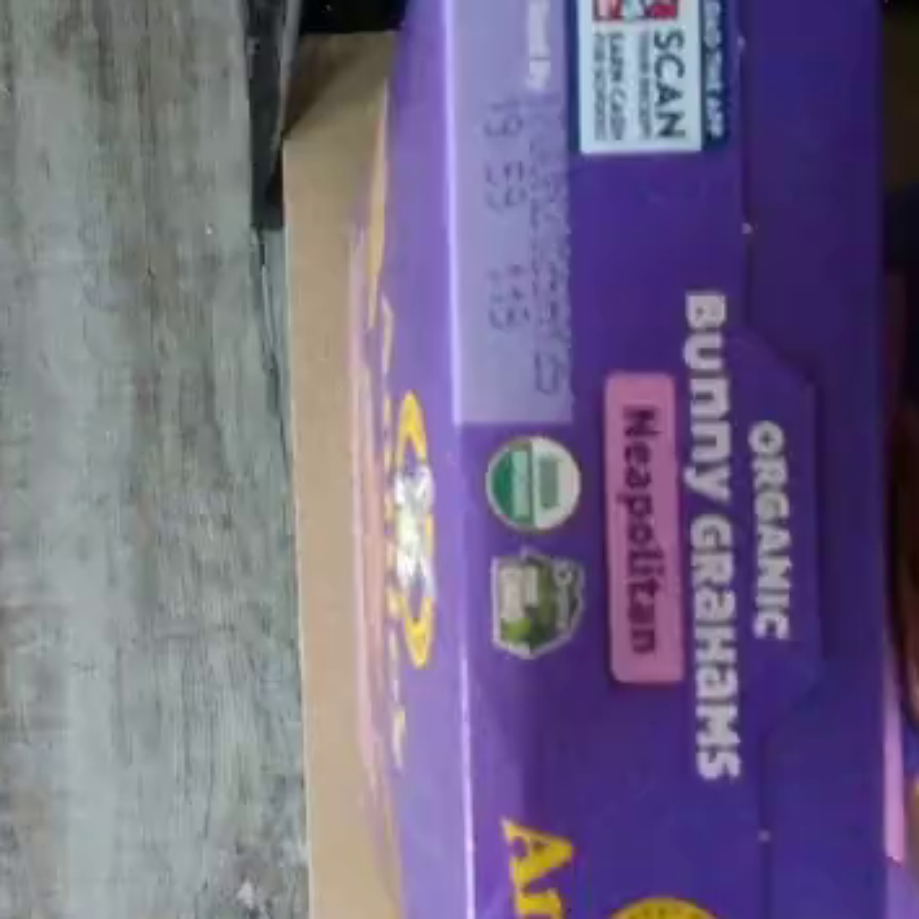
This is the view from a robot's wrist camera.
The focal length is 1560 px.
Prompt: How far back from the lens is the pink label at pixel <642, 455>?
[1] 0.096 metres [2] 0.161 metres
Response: 2

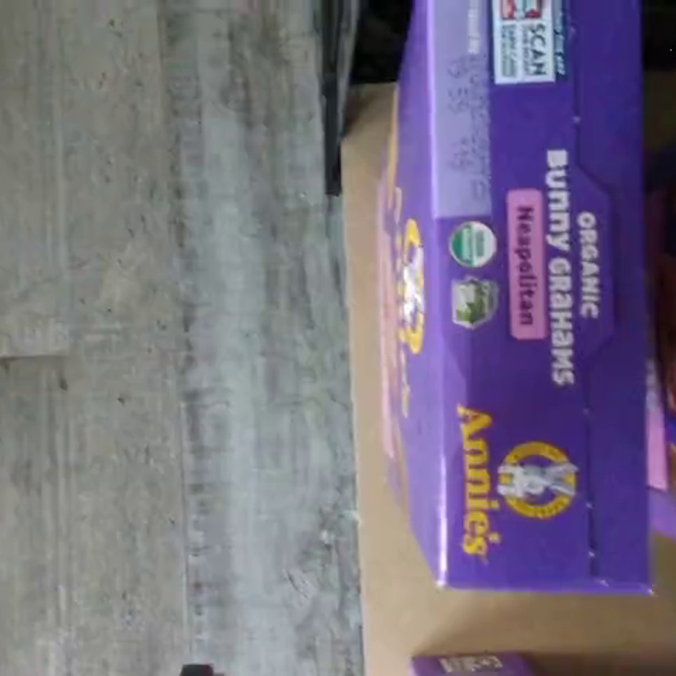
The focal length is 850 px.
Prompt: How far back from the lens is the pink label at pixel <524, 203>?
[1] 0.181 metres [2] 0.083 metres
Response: 1

